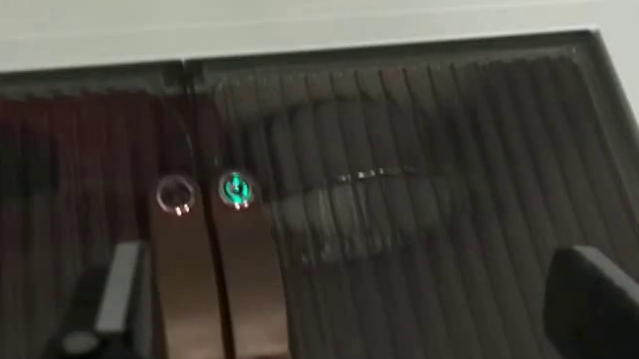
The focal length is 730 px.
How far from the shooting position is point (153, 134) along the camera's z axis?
0.30 metres

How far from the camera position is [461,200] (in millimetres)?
324

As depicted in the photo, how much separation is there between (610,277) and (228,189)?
0.17m

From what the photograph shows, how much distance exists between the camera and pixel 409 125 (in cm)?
33.4

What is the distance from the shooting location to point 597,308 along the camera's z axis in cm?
15.0

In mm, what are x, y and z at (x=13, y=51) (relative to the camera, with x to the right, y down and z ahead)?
(-133, -56, 302)

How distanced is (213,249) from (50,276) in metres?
0.07

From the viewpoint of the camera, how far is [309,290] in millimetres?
293

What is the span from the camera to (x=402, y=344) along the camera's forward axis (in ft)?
0.96

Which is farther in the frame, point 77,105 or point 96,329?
point 77,105

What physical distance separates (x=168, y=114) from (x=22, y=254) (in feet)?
0.28

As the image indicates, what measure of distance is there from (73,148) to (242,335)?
0.356 feet

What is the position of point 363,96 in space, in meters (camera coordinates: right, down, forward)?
(0.019, -0.038, 0.335)

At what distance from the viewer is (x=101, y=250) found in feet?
0.92

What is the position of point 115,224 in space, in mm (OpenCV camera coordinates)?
(-83, 18, 286)

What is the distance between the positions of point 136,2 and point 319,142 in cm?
10.6

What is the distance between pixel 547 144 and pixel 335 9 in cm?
11.3

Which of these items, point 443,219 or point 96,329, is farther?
point 443,219

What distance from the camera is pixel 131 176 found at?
0.970 feet

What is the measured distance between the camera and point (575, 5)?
37.7 cm

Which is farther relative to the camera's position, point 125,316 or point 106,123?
point 106,123
